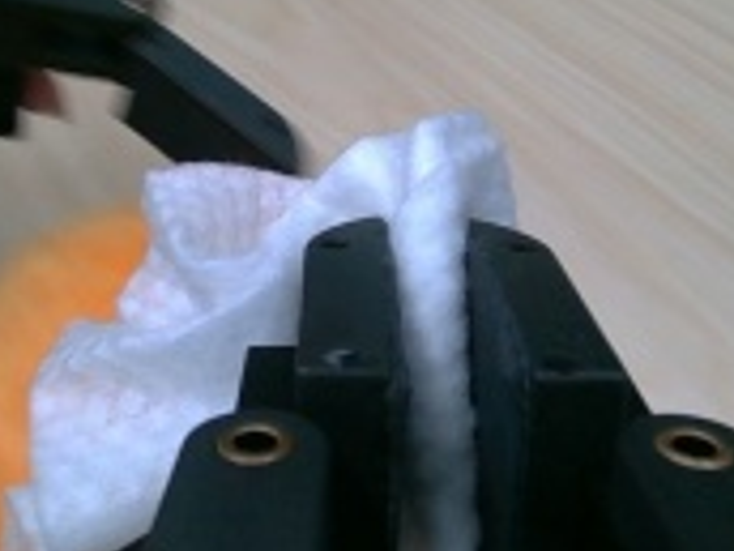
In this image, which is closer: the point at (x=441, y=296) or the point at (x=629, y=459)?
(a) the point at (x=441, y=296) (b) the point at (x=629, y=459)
b
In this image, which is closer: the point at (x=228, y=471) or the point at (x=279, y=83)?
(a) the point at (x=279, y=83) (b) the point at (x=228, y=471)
b
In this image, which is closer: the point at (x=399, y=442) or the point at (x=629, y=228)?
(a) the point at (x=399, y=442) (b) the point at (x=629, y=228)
a
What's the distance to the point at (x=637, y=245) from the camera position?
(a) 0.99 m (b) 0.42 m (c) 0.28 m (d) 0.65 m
c
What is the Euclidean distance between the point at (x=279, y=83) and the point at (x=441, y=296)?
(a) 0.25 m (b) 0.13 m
a
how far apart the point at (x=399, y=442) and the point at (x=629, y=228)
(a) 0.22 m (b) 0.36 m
a
